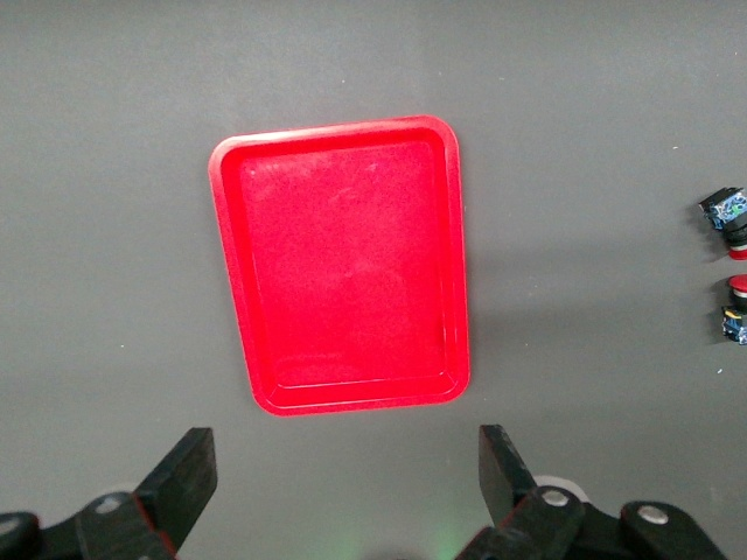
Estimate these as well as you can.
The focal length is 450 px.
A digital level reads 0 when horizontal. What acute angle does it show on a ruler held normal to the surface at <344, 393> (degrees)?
27°.
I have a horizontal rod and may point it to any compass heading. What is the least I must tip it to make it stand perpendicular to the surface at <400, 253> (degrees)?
90°.
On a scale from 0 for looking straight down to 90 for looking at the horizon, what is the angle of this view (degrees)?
15°.
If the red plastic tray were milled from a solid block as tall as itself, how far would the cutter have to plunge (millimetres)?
24mm.
